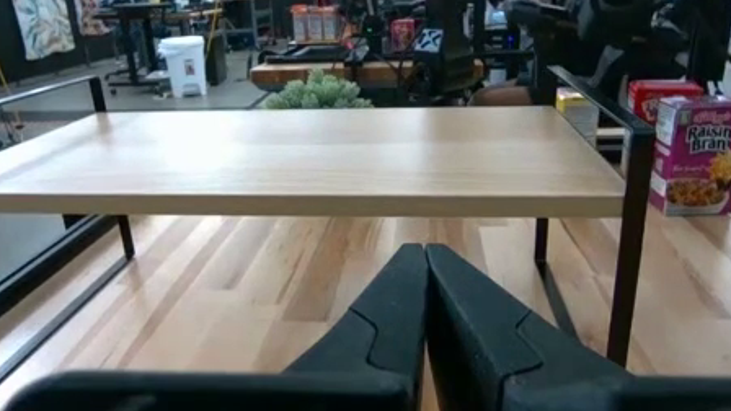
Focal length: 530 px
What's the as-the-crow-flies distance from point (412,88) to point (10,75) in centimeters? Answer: ~392.5 cm
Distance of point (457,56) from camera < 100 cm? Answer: Yes
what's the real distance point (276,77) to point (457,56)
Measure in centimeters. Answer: ~118.0 cm
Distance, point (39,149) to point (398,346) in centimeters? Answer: ~40.5 cm
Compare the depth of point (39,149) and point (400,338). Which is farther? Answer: Point (39,149)
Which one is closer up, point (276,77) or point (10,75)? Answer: Point (276,77)
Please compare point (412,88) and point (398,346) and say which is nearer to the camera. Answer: Point (398,346)
